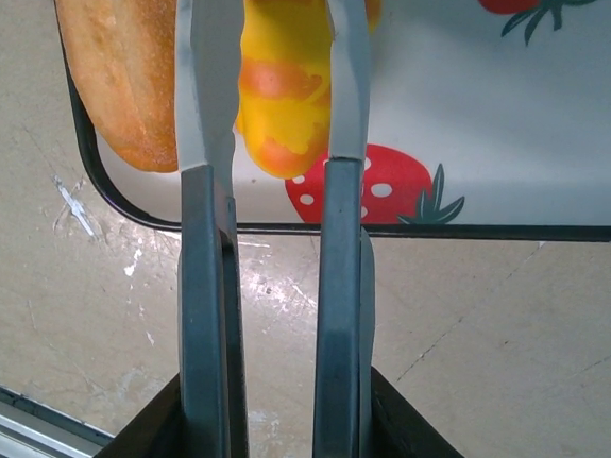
(1) If the tray at pixel (x=489, y=143) were slid straight up to the top edge of the photo, would it still be in the right half?
Solution: yes
(2) Which side of the image centre is crowded by the tray at pixel (x=489, y=143), left or right?
Solution: right
